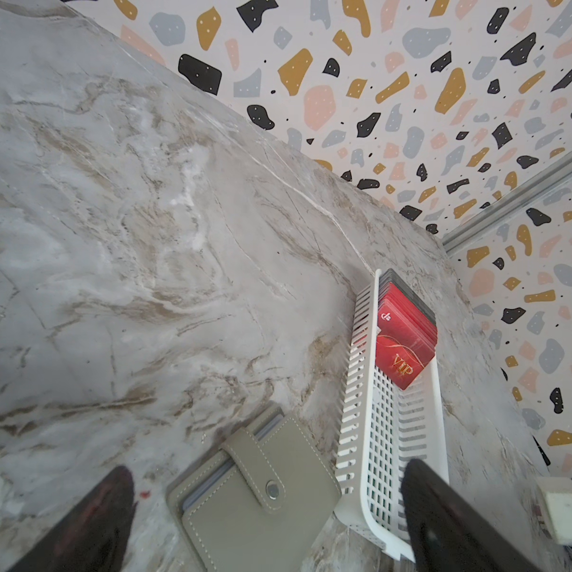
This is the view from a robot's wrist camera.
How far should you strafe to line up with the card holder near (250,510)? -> 1.1 centimeters left
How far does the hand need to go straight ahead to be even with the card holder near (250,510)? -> 6.1 centimeters
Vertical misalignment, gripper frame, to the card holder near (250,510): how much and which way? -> 11.4 centimeters down
